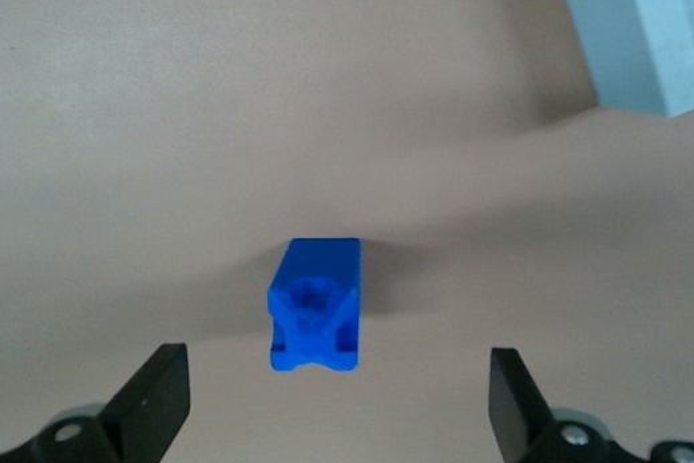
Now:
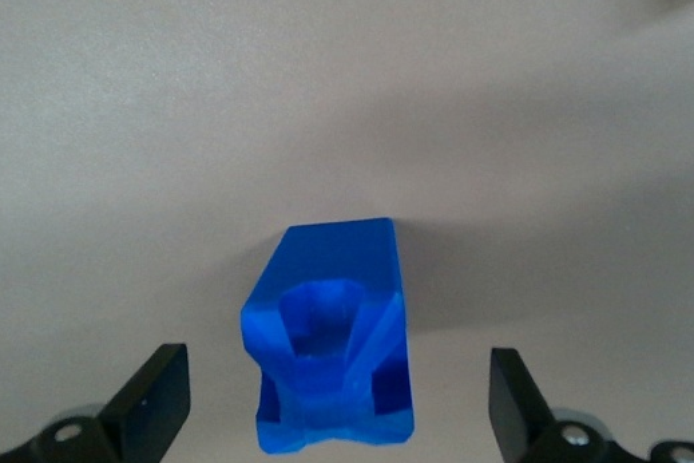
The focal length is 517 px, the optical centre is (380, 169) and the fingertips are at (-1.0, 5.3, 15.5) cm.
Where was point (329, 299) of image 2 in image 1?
[316, 288]
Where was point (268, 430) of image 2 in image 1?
[277, 356]
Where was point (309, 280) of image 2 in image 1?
[305, 276]
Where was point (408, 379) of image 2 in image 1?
[357, 337]
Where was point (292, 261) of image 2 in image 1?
[296, 261]
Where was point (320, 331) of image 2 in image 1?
[310, 305]
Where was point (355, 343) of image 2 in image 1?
[328, 313]
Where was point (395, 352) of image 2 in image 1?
[349, 320]
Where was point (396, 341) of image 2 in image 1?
[350, 315]
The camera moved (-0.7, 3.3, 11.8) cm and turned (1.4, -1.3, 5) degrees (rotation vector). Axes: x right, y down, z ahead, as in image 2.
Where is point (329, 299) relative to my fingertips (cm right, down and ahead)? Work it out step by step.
Match in image 1: (316, 288)
Lens distortion: small, but there's too little parallax to triangulate reliably
Estimated depth ~ 14.8 cm
Right of the camera = (x - centre x) * depth / focal length = (329 - 380) * 14.8 / 517 = -1.5 cm
Down from the camera = (y - centre y) * depth / focal length = (299 - 169) * 14.8 / 517 = 3.7 cm
Offset = (right, down, depth) - fingertips = (-1.5, 3.7, 14.8) - (-1.0, 5.3, 15.5) = (-0.5, -1.6, -0.7) cm
Between the fingers? maybe
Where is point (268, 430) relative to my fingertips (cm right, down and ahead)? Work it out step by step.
Match in image 1: (277, 356)
Lens distortion: small
With the camera's turn undone = (277, 356) rotated by (-1.4, 1.3, -5) degrees = (306, 377)
Shift in y = 377 - 430 = -53 px
Pixels from centre = 377 - 169 = 208 px
Depth = (focal length * move down - pixels from centre * move ahead) / shift = (517 * 3.3 - 208 * 11.8) / (-53) = (1706.1 - 2454.4) / (-53) = -748.3 / (-53) = 14.1 cm
Right of the camera = (x - centre x) * depth / focal length = (268 - 380) * 14.1 / 517 = -3.1 cm
Down from the camera = (y - centre y) * depth / focal length = (430 - 169) * 14.1 / 517 = 7.1 cm
Offset = (right, down, depth) - fingertips = (-3.1, 7.1, 14.1) - (-1.0, 5.3, 15.5) = (-2.1, 1.8, -1.4) cm
Between the fingers? maybe
